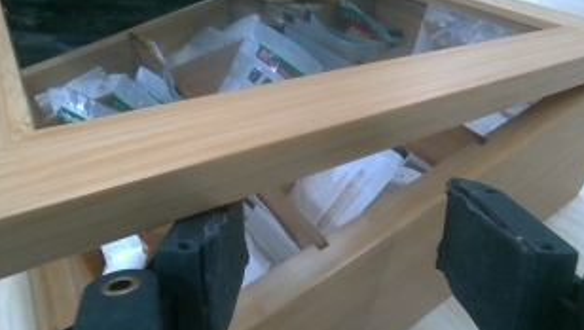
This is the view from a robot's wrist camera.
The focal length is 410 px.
In camera coordinates, the tea bags at (255,50) have a depth of 22.4 centimeters.
The photo places point (397,110) at a depth of 9.1 centimeters.
The segment joining the tea bags at (255,50) and point (397,110) has a length of 14.8 centimeters.
The distance from the camera to point (146,90) is 20.1 centimeters.
Looking at point (581,6) and point (205,120), the one further back is point (581,6).
A string stretched from point (205,120) to point (522,158) would measure 11.7 centimeters.
In camera coordinates, point (522,158) has a depth of 14.5 centimeters.
